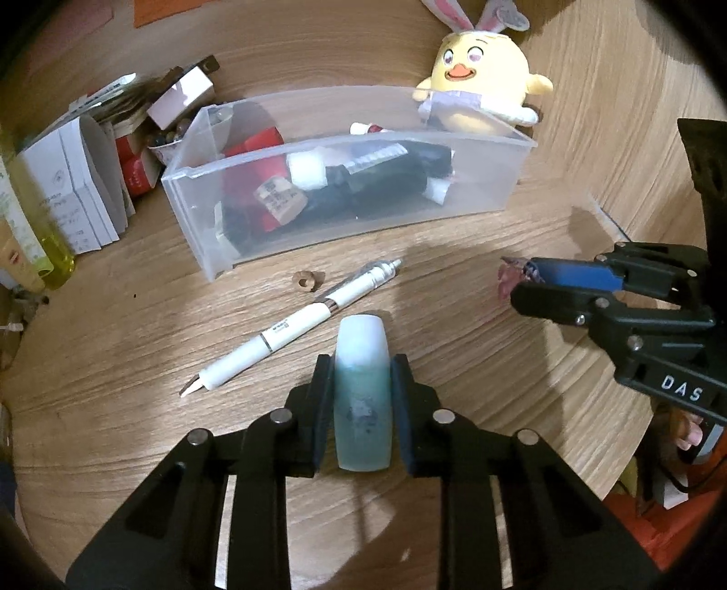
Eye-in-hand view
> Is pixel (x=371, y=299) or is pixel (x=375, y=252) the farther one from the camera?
Pixel (x=375, y=252)
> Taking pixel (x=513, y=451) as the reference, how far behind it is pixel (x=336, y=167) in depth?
~7.8 cm
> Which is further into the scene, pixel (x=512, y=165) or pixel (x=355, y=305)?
Pixel (x=512, y=165)
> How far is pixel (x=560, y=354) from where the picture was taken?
~13.9 cm
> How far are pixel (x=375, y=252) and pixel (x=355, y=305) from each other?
~4.5 cm
